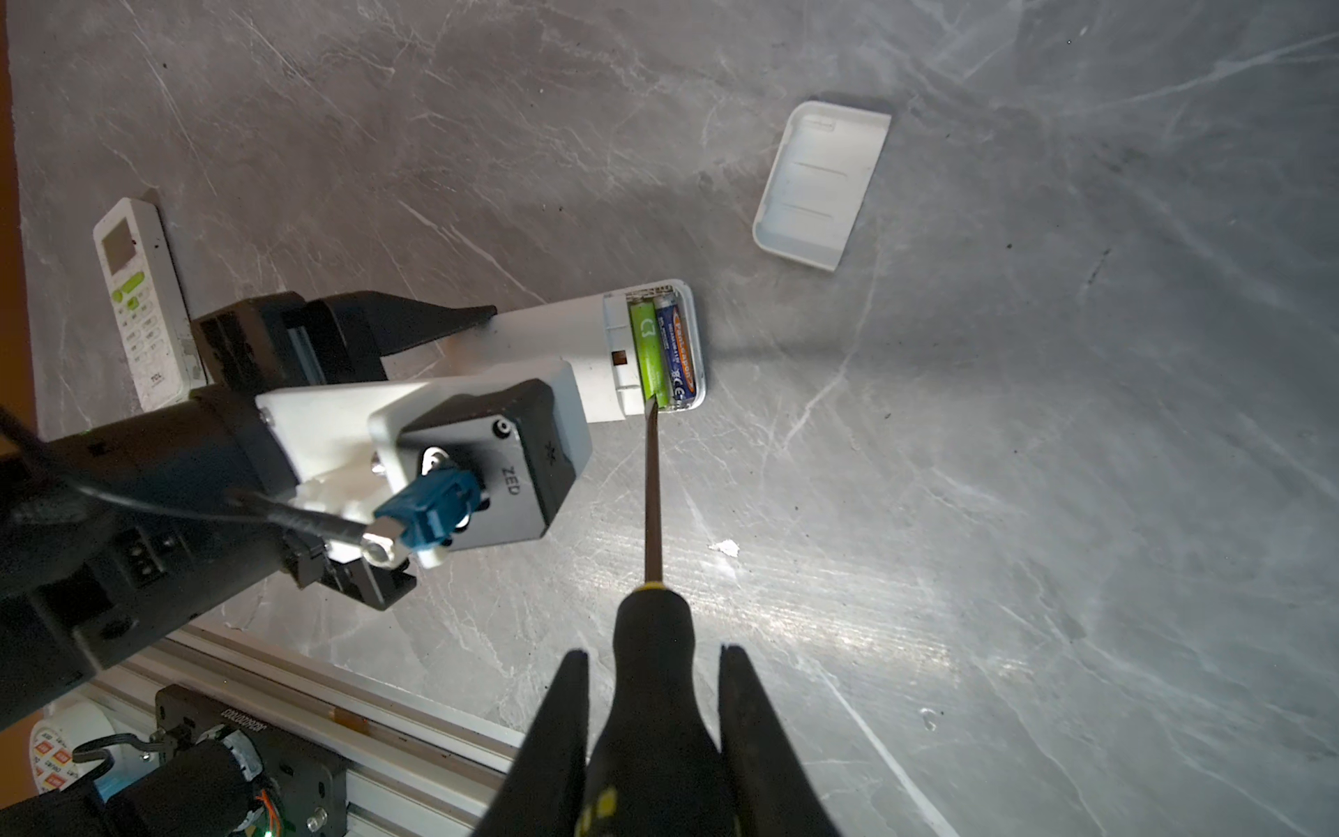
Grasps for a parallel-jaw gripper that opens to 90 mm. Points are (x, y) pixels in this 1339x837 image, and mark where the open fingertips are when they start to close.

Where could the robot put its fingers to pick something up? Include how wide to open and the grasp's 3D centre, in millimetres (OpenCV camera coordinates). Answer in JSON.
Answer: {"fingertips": [[748, 169], [850, 201]], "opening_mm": 44, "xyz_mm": [60, -86, 195]}

